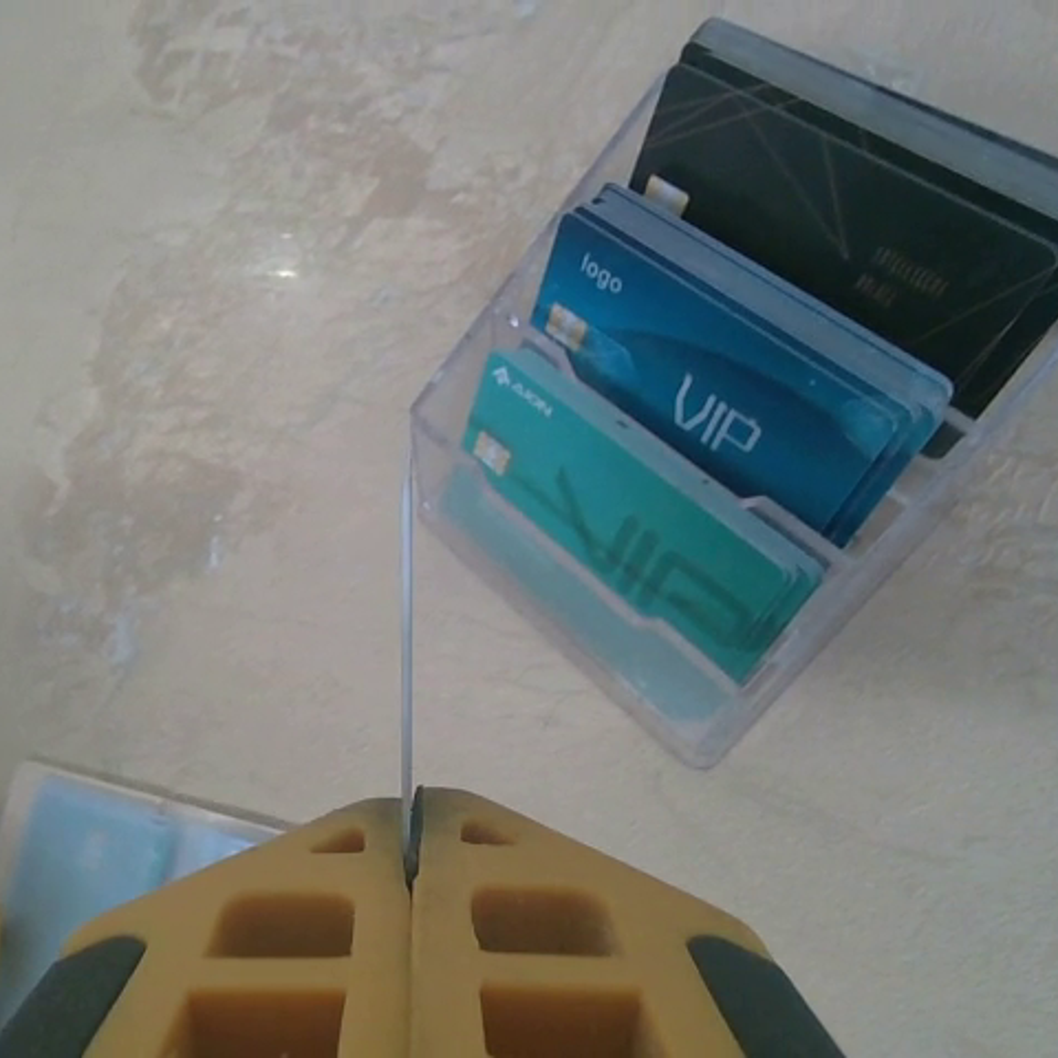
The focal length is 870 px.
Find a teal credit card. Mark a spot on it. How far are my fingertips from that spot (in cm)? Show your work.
Where the fingertips would meet: at (417, 836), depth ≈ 9.4 cm
Teal credit card: at (664, 538), depth ≈ 19.0 cm
Forward = object depth − fingertip depth = 19.0 − 9.4 = 9.6 cm
Right of the fingertips ≈ 5.5 cm
Down from the fingertips ≈ -3.1 cm
Distance = √(forward² + right² + down²) = √(9.6² + 5.5² + (-3.1)²) = 11.5 cm
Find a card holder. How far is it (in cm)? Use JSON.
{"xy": [693, 688], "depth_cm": 19.8}
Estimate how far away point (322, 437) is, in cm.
27.6
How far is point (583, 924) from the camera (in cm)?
7.2
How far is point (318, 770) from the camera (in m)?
0.246
